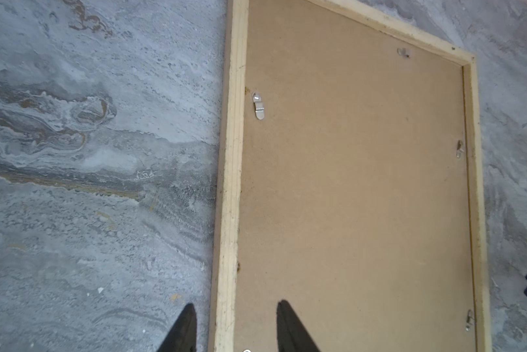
To center on the small metal clip near 469,315, the arm must translate right.
The fingertips would draw even with the small metal clip near 469,315 after a forward move of one hundred six millimetres.
